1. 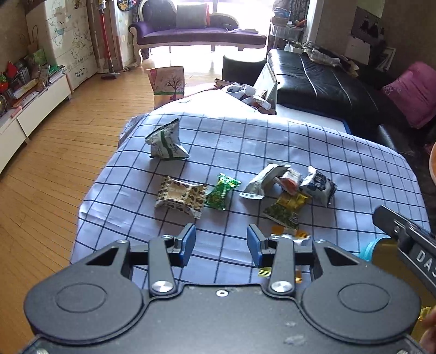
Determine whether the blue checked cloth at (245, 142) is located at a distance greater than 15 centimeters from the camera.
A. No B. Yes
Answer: B
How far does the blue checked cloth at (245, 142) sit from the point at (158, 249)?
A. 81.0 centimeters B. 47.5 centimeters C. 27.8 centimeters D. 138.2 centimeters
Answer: C
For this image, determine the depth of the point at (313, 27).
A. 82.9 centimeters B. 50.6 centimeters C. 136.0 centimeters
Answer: C
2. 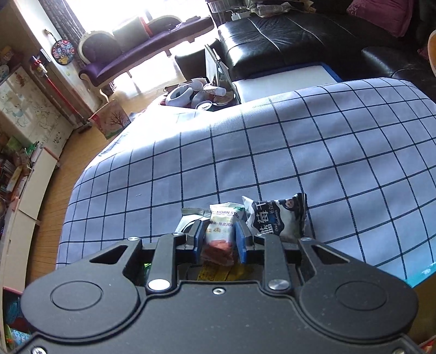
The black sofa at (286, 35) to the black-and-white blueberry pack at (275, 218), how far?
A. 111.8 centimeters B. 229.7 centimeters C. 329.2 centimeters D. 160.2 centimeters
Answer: A
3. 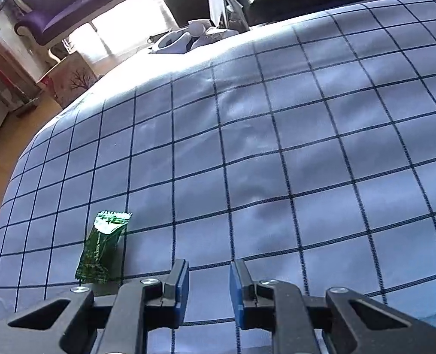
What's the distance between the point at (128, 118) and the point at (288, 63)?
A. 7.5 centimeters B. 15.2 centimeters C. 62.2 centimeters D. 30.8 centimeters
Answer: B
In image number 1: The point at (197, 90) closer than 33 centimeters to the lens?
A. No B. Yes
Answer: A
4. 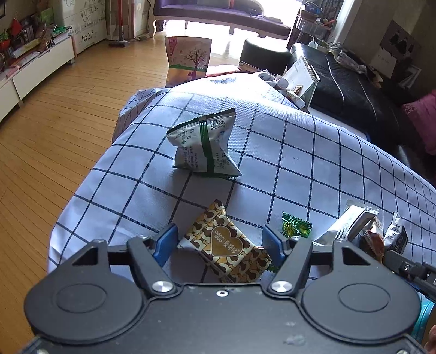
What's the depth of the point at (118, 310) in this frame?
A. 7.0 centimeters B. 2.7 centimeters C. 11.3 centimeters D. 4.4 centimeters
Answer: D
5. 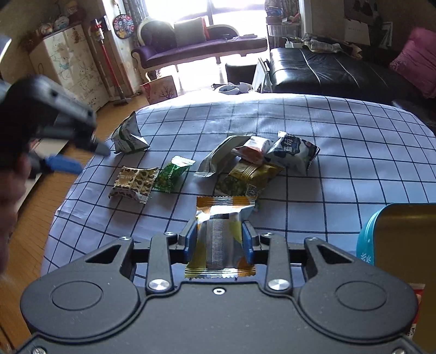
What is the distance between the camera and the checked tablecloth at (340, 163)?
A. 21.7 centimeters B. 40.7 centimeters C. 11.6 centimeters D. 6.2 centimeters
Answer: A
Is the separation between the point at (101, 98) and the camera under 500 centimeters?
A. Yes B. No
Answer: A
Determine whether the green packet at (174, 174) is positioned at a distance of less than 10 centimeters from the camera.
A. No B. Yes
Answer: A
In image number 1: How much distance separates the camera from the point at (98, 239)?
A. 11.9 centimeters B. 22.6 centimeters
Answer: B
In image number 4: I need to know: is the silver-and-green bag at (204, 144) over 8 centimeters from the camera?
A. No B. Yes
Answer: B
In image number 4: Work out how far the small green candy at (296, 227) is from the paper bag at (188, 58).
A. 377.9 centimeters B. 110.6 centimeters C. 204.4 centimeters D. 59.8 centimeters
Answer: D
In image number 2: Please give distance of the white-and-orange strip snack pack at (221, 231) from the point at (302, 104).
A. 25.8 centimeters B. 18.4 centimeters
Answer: B
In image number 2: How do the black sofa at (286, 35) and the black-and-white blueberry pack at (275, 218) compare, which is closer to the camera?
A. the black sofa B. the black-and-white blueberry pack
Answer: B
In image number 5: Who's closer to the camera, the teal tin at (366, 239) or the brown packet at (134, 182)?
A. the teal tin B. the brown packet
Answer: A
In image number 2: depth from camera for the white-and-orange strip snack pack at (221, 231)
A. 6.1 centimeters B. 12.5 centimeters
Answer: B
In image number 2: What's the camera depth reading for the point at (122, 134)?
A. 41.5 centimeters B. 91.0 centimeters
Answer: A
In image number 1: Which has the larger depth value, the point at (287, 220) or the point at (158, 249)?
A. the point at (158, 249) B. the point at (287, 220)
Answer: B
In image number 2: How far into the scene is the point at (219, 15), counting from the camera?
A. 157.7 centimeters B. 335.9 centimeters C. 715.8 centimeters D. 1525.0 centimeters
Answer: A
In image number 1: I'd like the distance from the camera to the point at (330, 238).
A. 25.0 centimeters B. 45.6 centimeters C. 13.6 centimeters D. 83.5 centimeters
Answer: A
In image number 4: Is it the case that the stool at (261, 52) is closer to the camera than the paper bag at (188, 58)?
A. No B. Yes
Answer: A
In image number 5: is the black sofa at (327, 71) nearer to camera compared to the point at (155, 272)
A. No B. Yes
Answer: A
